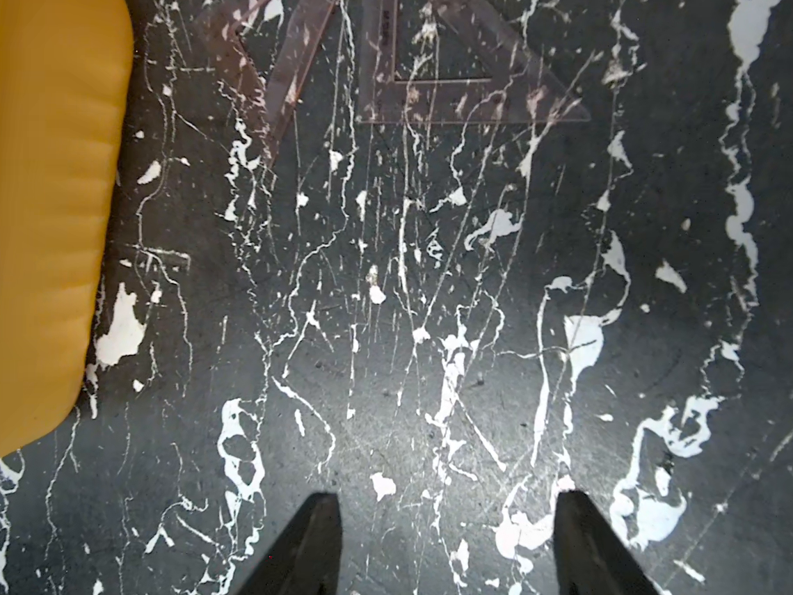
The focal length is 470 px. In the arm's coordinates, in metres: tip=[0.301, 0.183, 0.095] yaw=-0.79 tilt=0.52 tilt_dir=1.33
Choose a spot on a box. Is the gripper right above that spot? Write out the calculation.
Box: at (37, 152)
Spot straight below the gripper: (517, 384)
Gap right in the image ~ -0.181 m
Gap up in the image ~ 0.082 m
Image right, in the arm's axes = (cos(yaw), sin(yaw)) = (cos(-0.79), sin(-0.79)) = (0.704, -0.710)
Image up, in the arm's axes = (-sin(yaw), cos(yaw)) = (0.710, 0.704)
Move = gap right * image right + gap up * image up = -0.181 * (0.704, -0.710) + 0.082 * (0.710, 0.704) = (-0.069, 0.186) m
New position = tip + move = (0.301, 0.183) + (-0.069, 0.186) = (0.232, 0.369) m
Length of the move = sqrt((-0.069)**2 + 0.186**2) = 0.198 m
Lined up (within 0.02 m)? 0.198 >= 0.02, so no
